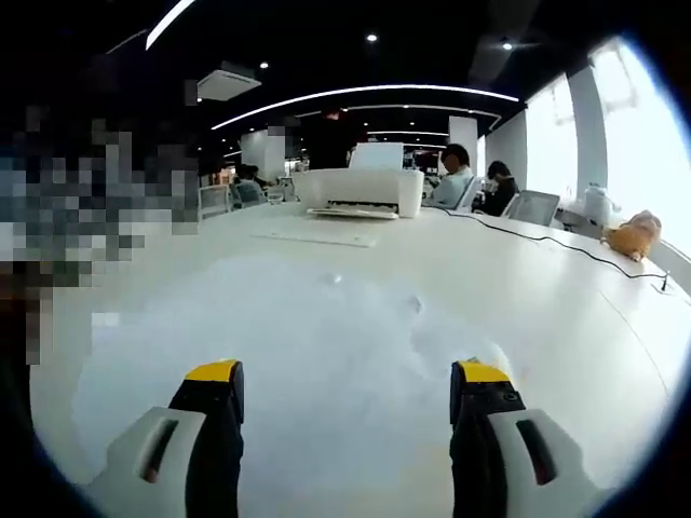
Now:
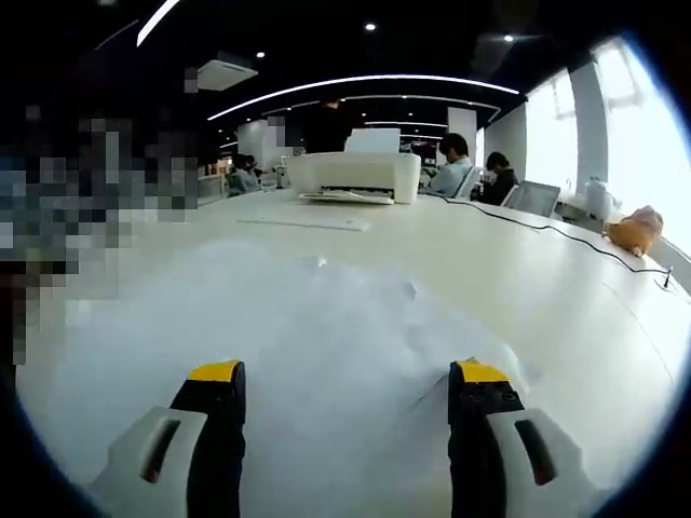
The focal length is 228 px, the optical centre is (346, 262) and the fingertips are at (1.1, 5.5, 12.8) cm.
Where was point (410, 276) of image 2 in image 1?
[415, 290]
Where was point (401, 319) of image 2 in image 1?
[404, 330]
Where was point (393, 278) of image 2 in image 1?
[399, 292]
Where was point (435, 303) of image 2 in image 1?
[439, 315]
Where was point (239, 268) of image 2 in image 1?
[250, 284]
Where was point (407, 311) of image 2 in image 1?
[411, 322]
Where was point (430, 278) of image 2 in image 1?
[434, 291]
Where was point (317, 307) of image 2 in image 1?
[327, 320]
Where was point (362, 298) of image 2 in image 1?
[368, 310]
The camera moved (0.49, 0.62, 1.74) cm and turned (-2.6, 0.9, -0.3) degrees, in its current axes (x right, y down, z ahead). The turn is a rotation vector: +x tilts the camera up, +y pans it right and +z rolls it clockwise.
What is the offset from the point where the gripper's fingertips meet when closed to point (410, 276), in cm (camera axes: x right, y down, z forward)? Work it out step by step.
Same point in image 1: (415, 290)
Lens distortion: small
With the camera's turn undone = (415, 290) rotated by (2.6, -0.9, 0.3) degrees = (411, 280)
Disparity in y = 280 - 276 = 4 px, too small to triangulate
Estimated depth: about 22.2 cm
Right of the camera: about 6.5 cm
Down from the camera: about 1.4 cm
From the fingertips = (right, down, depth) - fingertips = (6.5, 1.4, 22.2) - (1.1, 5.5, 12.8) = (5.4, -4.1, 9.4) cm
Would the fingertips close on that exact spot? no
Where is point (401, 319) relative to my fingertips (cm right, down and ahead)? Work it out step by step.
Same point in image 1: (404, 330)
Lens distortion: small
With the camera's turn undone = (404, 330) rotated by (2.6, -0.9, 0.3) degrees = (399, 319)
Disparity in x = 399 - 401 = -2 px, too small to triangulate
Estimated depth: about 15.9 cm
Right of the camera: about 4.0 cm
Down from the camera: about 4.2 cm
From the fingertips = (right, down, depth) - fingertips = (4.0, 4.2, 15.9) - (1.1, 5.5, 12.8) = (2.9, -1.3, 3.1) cm
Would the fingertips close on that exact spot? no
